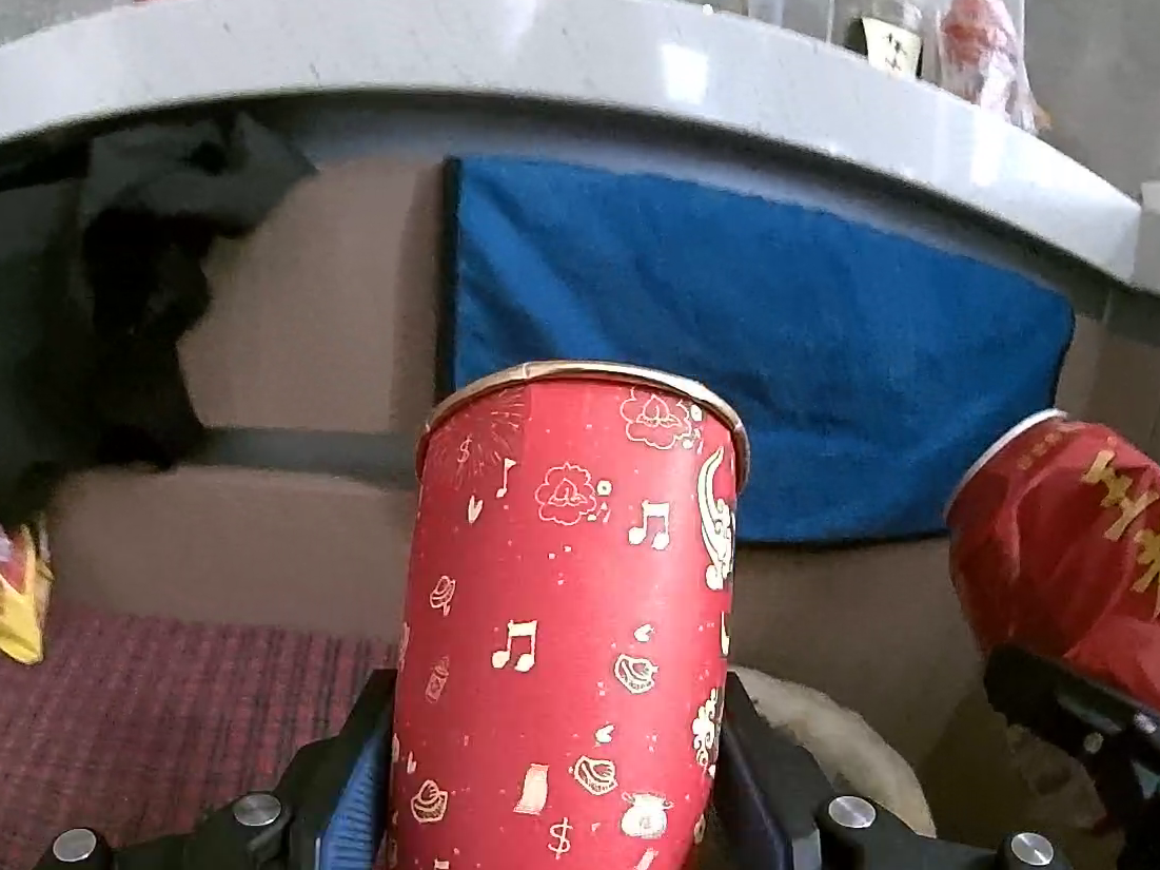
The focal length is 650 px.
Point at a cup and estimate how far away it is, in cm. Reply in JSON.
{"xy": [564, 645], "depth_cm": 8.6}
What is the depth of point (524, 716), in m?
0.08
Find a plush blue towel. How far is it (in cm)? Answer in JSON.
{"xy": [875, 360], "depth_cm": 28.0}
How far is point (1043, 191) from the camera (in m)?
0.23
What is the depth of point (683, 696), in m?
0.09
